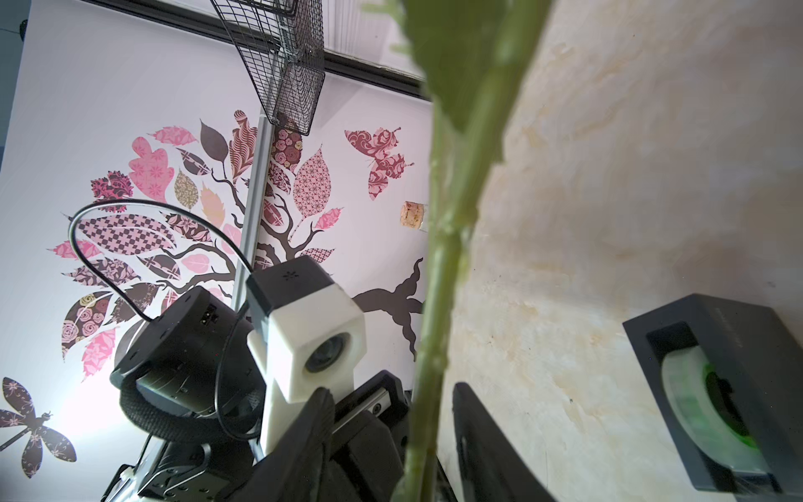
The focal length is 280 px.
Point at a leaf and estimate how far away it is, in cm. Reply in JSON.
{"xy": [126, 234], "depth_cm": 61.8}
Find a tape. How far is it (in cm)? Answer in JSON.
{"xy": [707, 413], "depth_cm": 12.9}
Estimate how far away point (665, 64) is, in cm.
24.3
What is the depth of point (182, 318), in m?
0.170
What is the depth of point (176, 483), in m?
0.198
